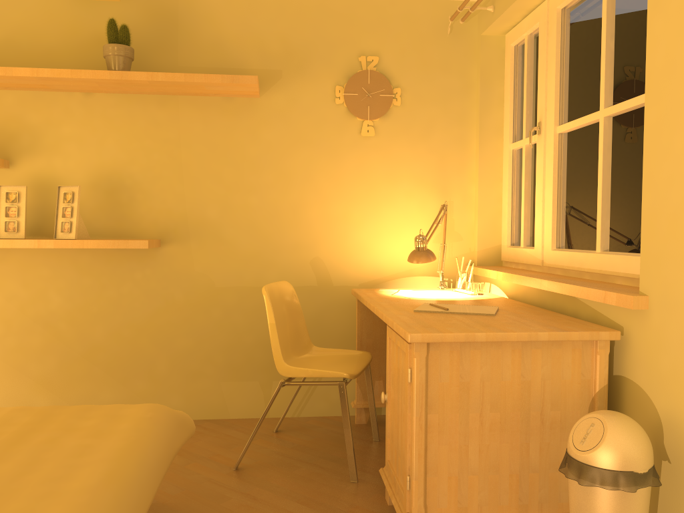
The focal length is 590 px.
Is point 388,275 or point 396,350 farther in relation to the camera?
point 388,275

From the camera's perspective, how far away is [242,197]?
3182 millimetres

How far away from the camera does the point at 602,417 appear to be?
5.23ft

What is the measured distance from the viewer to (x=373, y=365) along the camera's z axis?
3.13m

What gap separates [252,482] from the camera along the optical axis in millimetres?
2410

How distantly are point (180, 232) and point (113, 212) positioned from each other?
0.36 m

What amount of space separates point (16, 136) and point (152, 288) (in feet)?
3.41

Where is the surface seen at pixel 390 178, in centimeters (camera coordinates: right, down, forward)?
(27, -43, 326)

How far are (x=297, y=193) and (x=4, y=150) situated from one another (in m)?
1.52

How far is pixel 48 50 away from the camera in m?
3.05

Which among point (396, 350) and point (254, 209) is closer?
point (396, 350)

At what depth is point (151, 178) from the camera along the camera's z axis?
3128 millimetres

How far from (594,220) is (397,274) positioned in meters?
1.19

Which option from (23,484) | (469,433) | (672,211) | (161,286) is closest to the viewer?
(23,484)

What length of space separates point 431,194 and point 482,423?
5.51 feet

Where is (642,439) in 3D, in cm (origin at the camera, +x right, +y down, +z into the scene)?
(78, 48, 155)

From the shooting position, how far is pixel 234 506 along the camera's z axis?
86.6 inches

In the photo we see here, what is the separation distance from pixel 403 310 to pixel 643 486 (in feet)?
3.30

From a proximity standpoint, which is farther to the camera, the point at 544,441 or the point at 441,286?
the point at 441,286

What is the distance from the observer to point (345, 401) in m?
2.41

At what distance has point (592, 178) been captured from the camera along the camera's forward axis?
93.4 inches

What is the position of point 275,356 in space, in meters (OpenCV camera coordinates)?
(-0.28, 0.43, 2.53)

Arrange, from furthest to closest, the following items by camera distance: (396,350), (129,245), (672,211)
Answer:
1. (129,245)
2. (396,350)
3. (672,211)
